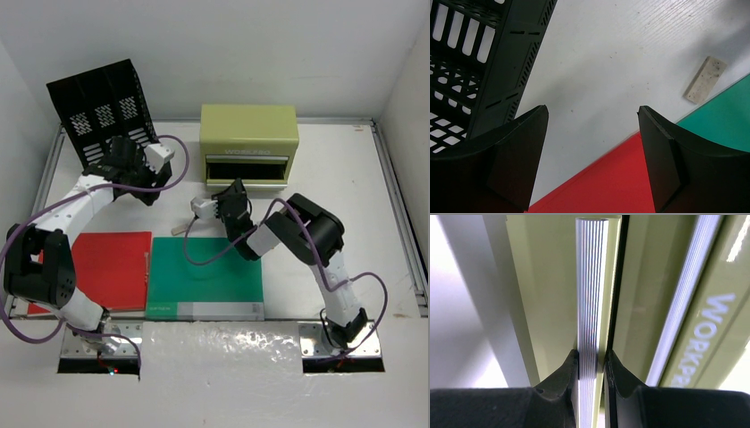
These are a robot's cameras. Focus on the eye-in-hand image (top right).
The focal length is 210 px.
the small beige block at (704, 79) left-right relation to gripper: right
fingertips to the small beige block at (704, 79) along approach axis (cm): 8
